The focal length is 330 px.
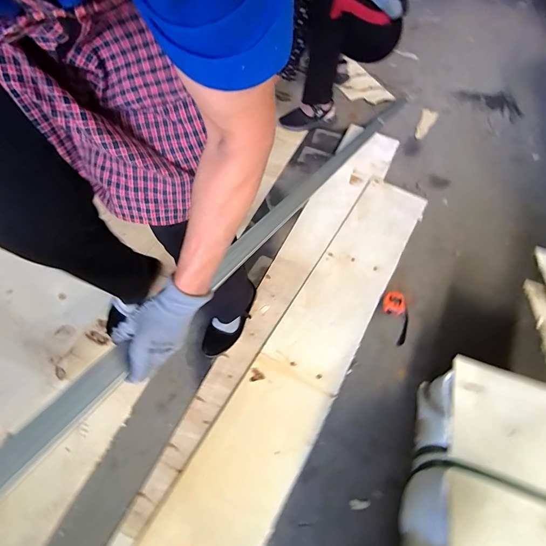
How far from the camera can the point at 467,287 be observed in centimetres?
107.8

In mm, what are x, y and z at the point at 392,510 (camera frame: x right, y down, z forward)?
(265, 527, 741)

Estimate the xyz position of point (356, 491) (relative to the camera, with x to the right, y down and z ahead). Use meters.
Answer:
(0.191, 0.501, 0.767)

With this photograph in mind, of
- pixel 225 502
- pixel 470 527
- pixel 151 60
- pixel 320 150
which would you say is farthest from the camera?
pixel 320 150

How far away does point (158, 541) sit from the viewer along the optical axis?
0.683 metres

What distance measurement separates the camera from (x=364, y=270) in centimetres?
110.2

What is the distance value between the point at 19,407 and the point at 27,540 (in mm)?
281

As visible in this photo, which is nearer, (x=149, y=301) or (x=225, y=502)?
(x=149, y=301)

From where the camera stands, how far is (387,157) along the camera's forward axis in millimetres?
1431

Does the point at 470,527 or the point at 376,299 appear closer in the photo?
the point at 470,527

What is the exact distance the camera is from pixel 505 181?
1.417m

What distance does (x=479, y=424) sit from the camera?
619mm

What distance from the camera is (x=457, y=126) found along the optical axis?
163.3cm

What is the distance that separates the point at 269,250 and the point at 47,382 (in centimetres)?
72.1

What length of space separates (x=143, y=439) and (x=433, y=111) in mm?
1837

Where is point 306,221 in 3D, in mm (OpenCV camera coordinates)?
(123, -188, 1220)

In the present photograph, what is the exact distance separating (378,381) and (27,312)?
99.7 centimetres

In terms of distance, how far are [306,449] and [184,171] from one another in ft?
2.252

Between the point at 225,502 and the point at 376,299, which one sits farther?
the point at 376,299

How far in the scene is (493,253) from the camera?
1.139m

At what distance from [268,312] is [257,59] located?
806mm

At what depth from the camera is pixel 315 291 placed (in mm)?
1028

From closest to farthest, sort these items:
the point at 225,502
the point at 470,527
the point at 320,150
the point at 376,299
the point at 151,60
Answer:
the point at 151,60
the point at 470,527
the point at 225,502
the point at 376,299
the point at 320,150
